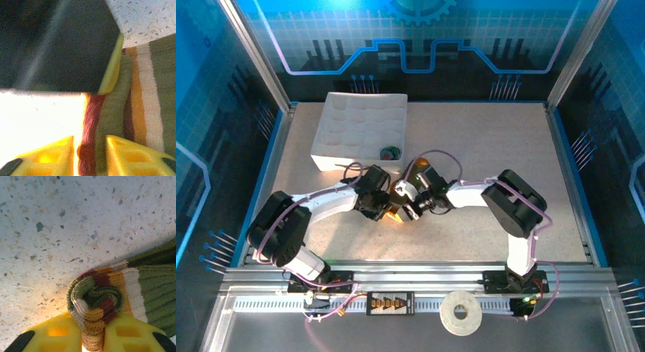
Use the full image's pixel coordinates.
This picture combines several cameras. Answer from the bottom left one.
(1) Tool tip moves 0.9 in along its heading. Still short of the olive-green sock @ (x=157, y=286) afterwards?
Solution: No
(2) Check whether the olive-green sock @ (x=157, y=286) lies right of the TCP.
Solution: Yes
